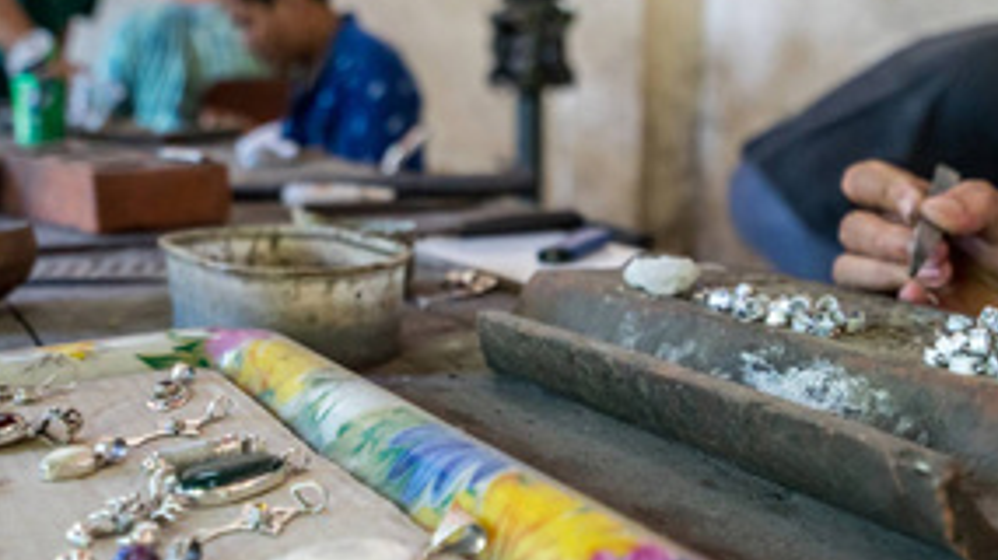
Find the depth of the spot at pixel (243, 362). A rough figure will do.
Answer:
29 inches
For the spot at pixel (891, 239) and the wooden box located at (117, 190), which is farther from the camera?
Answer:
The wooden box located at (117, 190)
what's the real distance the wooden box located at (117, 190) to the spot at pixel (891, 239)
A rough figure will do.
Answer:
24 inches
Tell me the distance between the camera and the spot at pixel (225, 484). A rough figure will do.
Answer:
24 inches
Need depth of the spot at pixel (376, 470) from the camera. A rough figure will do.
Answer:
24 inches
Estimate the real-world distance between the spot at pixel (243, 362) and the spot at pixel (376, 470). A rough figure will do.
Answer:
5 inches
